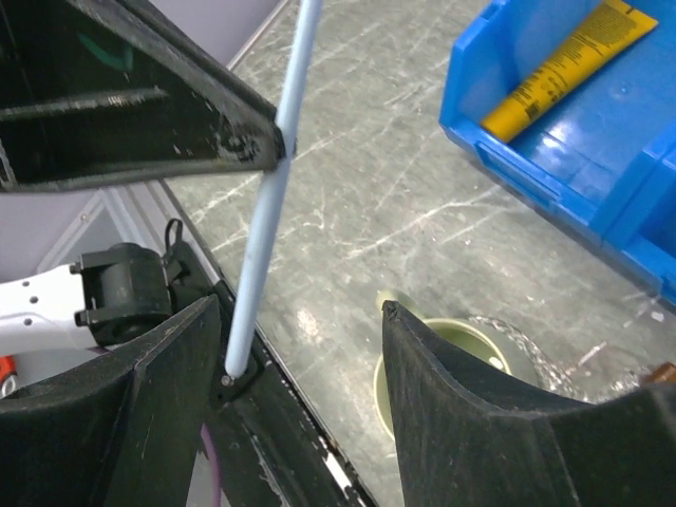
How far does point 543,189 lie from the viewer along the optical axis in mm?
331

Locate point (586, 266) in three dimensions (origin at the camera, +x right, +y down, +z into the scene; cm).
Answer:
(18.8, 1.0, 35.5)

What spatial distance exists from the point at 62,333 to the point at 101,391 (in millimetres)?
345

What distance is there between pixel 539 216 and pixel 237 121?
1.026 ft

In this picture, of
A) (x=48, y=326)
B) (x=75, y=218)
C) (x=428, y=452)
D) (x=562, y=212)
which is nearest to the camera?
(x=428, y=452)

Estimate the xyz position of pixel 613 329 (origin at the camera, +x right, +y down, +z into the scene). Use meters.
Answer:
(0.197, 0.054, 0.338)

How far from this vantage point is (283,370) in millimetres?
451

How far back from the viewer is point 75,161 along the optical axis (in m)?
0.140

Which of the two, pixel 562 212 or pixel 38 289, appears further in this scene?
pixel 38 289

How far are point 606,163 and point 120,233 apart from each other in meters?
0.558

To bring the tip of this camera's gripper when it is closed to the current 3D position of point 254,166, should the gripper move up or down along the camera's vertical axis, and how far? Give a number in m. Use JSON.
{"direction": "up", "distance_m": 0.044}

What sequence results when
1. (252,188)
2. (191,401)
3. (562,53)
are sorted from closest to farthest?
1. (191,401)
2. (562,53)
3. (252,188)

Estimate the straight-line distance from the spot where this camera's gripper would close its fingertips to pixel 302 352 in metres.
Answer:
0.306

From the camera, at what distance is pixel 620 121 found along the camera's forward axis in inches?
14.38

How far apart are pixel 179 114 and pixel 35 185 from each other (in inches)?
1.92

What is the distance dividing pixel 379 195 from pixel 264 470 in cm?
28.2

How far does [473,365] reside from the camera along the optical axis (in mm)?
92

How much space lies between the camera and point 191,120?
0.133 meters

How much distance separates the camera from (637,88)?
36.6 centimetres

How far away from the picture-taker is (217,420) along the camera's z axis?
0.462m

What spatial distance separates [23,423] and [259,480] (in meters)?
0.426

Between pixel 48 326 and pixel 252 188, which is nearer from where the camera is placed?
pixel 48 326

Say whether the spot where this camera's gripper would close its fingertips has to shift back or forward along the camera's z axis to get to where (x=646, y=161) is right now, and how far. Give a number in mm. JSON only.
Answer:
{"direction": "forward", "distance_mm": 107}

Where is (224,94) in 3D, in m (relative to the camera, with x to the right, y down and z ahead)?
(-0.033, -0.045, 0.129)

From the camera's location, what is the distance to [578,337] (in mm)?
346

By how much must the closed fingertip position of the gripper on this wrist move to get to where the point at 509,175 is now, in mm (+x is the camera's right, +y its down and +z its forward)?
(146, -78, 212)

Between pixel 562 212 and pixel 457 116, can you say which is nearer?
pixel 562 212
